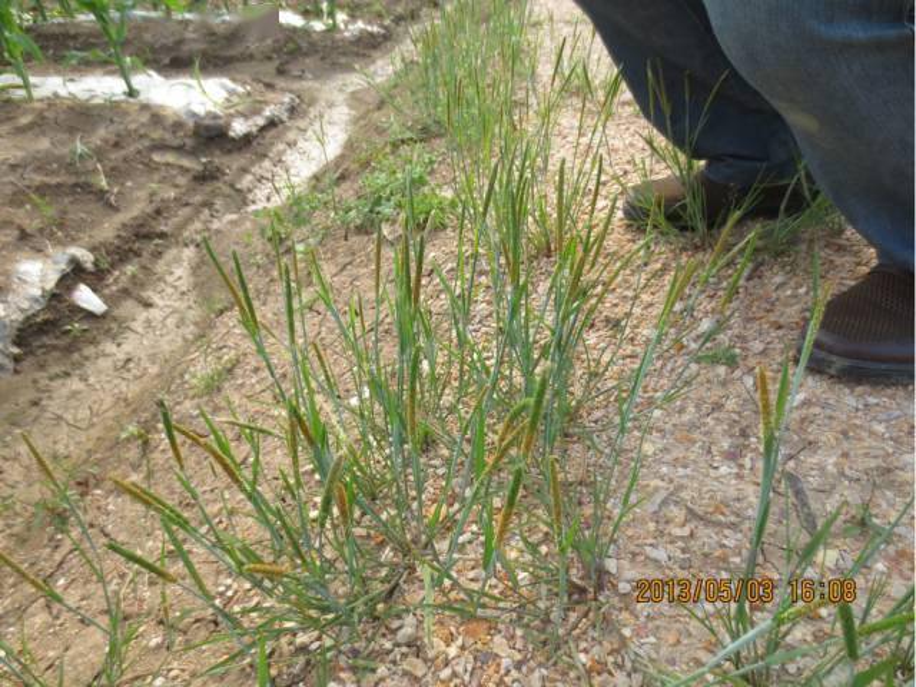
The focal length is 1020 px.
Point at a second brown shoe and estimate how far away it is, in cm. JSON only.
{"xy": [709, 202], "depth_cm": 137.6}
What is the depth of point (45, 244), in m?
1.702
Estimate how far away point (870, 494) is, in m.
0.991
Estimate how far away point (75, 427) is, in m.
1.450
